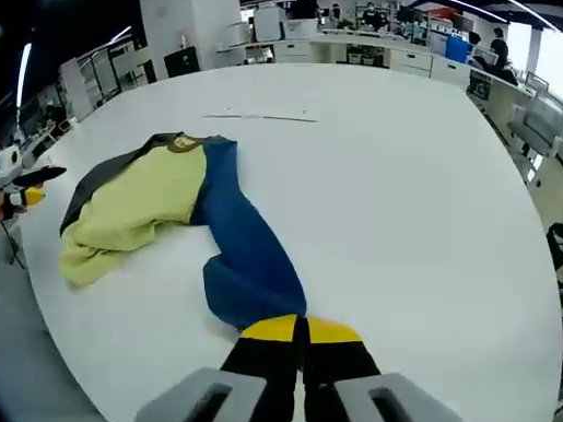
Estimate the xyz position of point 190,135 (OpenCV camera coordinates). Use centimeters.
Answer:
(-20.1, -16.5, 46.1)

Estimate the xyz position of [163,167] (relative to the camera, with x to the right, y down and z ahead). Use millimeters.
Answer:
(-207, -74, 361)

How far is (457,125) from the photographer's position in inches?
15.21

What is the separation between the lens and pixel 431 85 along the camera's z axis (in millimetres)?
574

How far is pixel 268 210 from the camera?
0.893 feet

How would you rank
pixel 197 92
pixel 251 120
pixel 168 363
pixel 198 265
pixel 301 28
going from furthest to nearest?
pixel 301 28, pixel 197 92, pixel 251 120, pixel 198 265, pixel 168 363

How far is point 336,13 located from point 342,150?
19.438 ft

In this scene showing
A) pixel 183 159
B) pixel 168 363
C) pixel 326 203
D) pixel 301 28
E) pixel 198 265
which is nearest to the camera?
pixel 168 363

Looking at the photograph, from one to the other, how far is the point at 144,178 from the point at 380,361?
413 millimetres

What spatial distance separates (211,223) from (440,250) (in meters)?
0.252

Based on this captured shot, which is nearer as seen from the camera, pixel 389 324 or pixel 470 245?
pixel 389 324

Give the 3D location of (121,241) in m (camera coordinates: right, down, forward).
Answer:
(-0.201, 0.038, 0.239)

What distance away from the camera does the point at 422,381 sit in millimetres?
122

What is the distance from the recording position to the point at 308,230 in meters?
0.241

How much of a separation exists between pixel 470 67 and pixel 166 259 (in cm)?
246.8

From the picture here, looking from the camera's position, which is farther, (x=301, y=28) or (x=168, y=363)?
(x=301, y=28)

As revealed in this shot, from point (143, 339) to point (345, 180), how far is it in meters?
0.305

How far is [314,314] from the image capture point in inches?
7.17

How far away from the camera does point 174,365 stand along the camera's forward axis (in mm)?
161

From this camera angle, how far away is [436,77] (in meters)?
1.474

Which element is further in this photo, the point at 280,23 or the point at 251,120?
the point at 280,23

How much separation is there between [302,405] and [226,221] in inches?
7.62

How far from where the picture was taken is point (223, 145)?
14.57 inches
